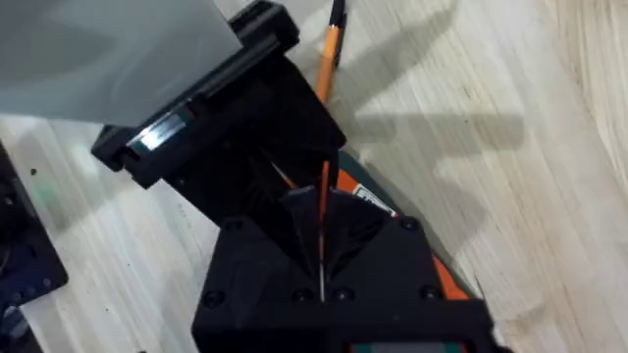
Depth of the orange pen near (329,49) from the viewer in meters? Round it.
0.31 meters.
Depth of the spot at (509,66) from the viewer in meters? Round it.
0.30 meters.
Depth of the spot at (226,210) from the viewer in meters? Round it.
0.19 meters.
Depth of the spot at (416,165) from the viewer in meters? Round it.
0.32 meters.
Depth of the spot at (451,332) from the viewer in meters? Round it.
0.11 meters.
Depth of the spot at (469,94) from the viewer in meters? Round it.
0.31 meters.
